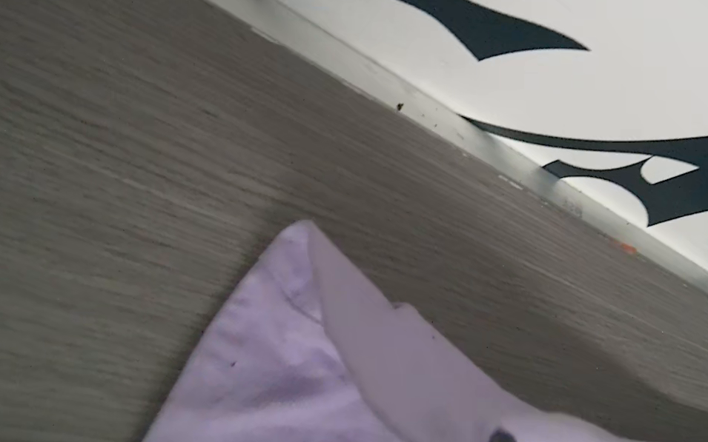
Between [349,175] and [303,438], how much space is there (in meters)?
0.11

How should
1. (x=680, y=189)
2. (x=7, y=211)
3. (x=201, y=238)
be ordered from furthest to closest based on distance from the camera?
(x=680, y=189)
(x=201, y=238)
(x=7, y=211)

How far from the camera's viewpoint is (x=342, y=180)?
24.9 centimetres

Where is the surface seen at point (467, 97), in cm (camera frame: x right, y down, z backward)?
(7.2, -7.3, -29.8)

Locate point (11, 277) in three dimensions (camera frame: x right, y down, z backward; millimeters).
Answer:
(-108, 16, -196)

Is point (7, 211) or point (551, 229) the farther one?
point (551, 229)

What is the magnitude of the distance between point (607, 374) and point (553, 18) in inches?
8.51

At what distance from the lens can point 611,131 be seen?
28.4cm

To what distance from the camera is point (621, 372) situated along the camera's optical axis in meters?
0.31

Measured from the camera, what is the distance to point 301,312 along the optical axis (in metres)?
0.22

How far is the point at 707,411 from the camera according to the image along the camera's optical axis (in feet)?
1.13

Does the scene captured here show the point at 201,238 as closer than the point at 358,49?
Yes

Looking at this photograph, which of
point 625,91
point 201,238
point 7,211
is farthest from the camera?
point 625,91

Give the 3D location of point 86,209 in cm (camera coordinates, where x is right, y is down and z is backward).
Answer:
(-9.2, -0.5, -20.7)

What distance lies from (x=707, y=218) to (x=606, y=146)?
4.79 inches

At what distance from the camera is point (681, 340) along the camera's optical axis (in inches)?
13.56

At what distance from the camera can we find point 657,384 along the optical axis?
323 mm

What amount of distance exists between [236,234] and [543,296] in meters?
0.18

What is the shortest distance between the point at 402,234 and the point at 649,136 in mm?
168

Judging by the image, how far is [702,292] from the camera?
1.241 ft

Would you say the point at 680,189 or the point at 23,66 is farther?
the point at 680,189

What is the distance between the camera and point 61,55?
0.695 feet

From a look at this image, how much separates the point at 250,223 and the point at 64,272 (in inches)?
2.48
